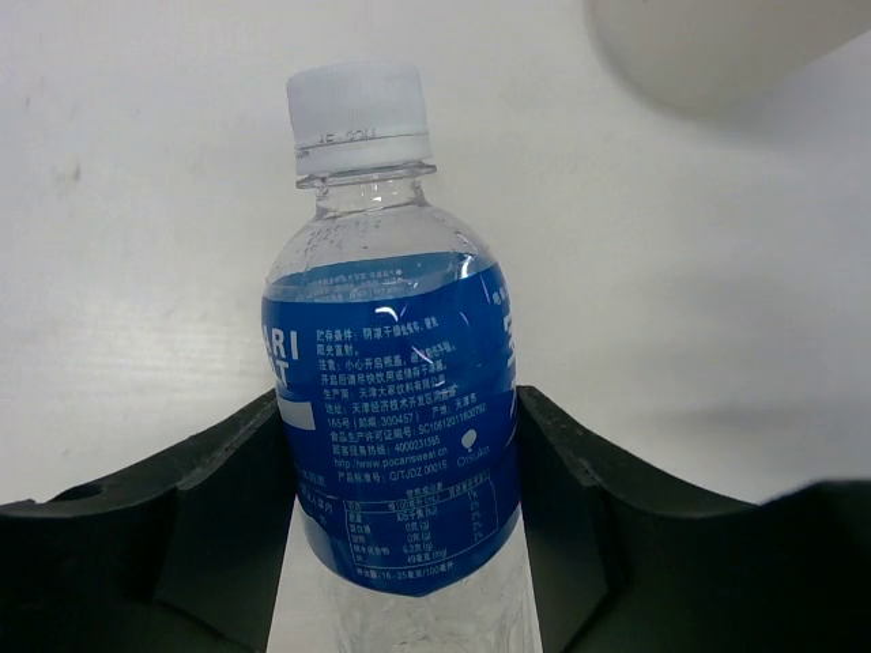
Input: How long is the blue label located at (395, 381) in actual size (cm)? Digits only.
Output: 7.1
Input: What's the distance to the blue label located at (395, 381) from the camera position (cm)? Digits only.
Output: 10.1
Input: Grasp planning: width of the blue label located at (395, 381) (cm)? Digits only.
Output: 4.9
